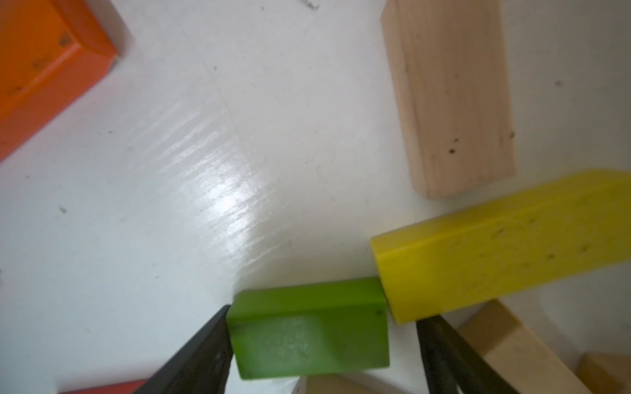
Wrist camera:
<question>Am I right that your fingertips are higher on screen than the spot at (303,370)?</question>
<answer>Yes.</answer>
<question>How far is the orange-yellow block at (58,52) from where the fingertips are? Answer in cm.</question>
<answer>About 12.0 centimeters.</answer>
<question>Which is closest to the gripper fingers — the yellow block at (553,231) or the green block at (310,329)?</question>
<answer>The green block.</answer>
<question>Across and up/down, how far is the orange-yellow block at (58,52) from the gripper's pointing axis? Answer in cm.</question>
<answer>Left by 7.5 centimeters, up by 9.3 centimeters.</answer>
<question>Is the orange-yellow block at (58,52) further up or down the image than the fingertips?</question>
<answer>Up.</answer>
